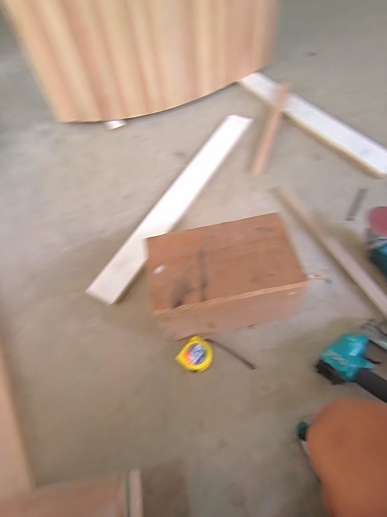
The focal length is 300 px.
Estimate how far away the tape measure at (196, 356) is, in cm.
66.6
